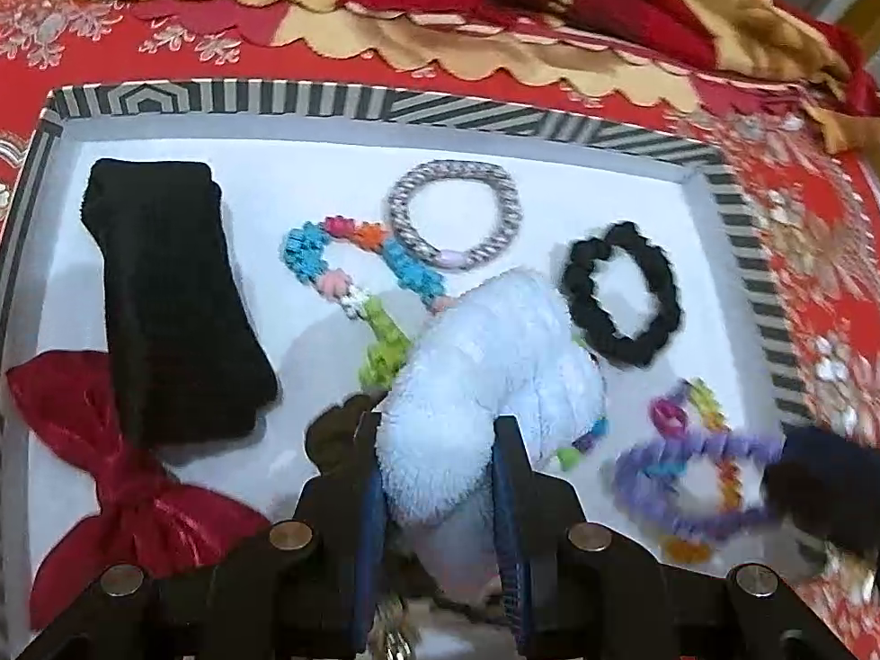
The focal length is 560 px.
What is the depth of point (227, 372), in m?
0.166
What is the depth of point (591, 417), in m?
0.141
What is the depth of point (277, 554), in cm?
7.5
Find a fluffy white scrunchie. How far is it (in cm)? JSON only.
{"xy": [499, 353], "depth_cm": 12.4}
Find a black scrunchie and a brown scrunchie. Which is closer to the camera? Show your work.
Black scrunchie: at (579, 289), depth: about 23.6 cm
Brown scrunchie: at (330, 435), depth: about 17.3 cm
Comparison: 17.3 < 23.6
Answer: brown scrunchie
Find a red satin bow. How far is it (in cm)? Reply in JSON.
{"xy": [160, 524], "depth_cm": 14.6}
